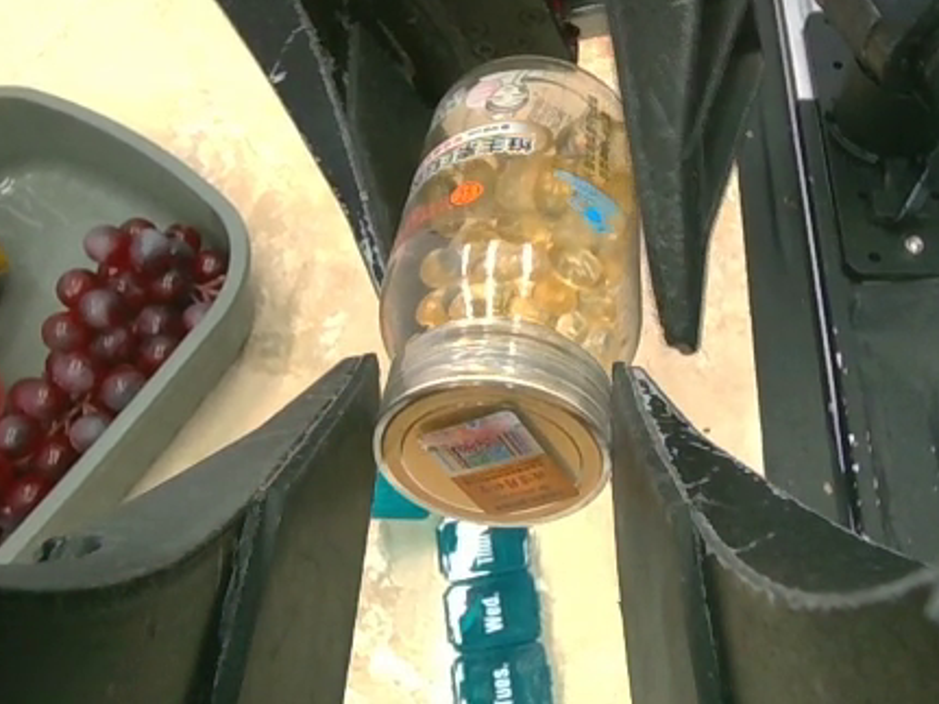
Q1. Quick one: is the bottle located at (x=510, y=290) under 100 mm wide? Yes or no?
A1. Yes

